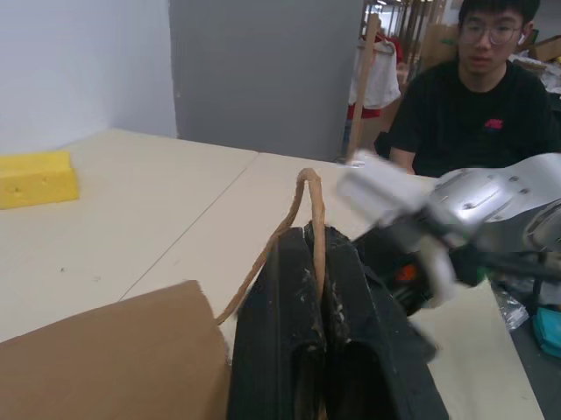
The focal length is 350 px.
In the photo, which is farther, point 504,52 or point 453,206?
point 504,52

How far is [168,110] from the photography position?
995mm

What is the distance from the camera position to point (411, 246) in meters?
0.164

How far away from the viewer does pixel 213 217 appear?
0.494 metres

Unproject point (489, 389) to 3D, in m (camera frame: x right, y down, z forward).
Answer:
(0.174, 0.150, 0.286)

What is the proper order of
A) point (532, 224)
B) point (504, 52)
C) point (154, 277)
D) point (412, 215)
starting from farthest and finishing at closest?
point (504, 52)
point (154, 277)
point (532, 224)
point (412, 215)

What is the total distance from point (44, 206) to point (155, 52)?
1.869 feet

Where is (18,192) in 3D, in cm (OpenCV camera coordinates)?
(-35.8, -2.6, 46.8)

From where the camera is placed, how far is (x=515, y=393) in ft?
0.943

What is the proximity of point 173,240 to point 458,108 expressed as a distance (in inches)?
33.33

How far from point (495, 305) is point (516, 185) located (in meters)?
0.211

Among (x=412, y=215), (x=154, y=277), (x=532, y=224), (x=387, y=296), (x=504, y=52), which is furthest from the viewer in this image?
(x=504, y=52)

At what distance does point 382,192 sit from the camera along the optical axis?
6.14 inches

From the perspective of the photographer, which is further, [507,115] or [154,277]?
[507,115]

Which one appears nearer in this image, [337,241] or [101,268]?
[337,241]

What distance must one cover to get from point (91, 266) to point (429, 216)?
366 mm

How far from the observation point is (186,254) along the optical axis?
16.38 inches

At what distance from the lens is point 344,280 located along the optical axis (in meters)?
0.066

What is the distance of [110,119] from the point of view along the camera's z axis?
0.799 metres

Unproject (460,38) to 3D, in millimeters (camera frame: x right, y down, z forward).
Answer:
(460, -443, 879)

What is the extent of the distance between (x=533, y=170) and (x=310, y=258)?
23.1 centimetres

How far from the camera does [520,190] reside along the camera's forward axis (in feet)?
0.733

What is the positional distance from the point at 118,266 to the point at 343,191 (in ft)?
1.040
